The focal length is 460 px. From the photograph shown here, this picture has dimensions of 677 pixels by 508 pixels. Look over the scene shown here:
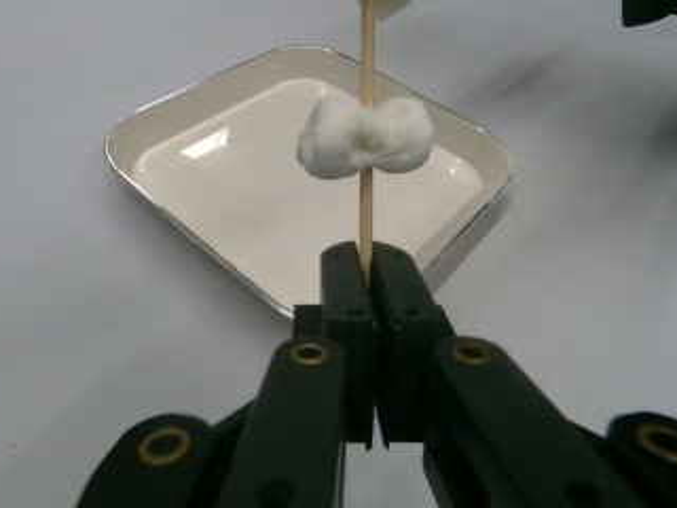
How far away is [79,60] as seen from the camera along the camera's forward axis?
10.31 inches

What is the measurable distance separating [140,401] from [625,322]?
192mm

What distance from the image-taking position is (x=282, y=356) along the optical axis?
69 millimetres

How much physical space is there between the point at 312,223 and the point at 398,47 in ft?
0.610

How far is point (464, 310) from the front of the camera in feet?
0.620

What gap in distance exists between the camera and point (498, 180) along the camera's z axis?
22.7 centimetres

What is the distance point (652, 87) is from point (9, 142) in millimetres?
403

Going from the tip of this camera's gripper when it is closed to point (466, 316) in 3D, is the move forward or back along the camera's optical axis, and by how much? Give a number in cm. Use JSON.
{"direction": "forward", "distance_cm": 7.3}

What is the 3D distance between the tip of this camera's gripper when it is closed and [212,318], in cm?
7.7

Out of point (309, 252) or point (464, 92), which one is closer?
point (309, 252)

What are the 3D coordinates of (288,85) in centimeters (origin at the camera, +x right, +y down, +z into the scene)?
(-2.9, -9.9, 26.9)

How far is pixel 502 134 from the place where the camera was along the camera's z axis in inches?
10.73

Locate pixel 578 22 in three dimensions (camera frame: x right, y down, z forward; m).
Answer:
(0.201, -0.194, 0.393)

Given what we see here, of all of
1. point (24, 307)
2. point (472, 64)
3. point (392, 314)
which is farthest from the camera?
point (472, 64)

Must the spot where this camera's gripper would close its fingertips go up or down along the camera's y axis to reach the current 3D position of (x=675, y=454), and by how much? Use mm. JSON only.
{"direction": "down", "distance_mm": 16}

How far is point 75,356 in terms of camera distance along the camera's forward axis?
5.99 inches

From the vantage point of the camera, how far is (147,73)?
26.3 cm

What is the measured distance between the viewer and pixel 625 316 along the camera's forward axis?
199 millimetres

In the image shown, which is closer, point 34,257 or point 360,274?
point 360,274

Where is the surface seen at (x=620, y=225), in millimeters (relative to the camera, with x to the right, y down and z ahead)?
(141, -14, 236)

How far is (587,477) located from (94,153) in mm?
232

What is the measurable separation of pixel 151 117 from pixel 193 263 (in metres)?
0.081

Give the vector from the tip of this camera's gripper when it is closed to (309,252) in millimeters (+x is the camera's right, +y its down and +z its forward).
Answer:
(-15, -8, 79)

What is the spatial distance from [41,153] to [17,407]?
0.415 ft

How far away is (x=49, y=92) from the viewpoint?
239 millimetres

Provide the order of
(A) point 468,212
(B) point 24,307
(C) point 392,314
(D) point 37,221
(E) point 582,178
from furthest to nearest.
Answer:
(E) point 582,178 > (A) point 468,212 > (D) point 37,221 > (B) point 24,307 > (C) point 392,314

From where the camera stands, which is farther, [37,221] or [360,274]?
[37,221]
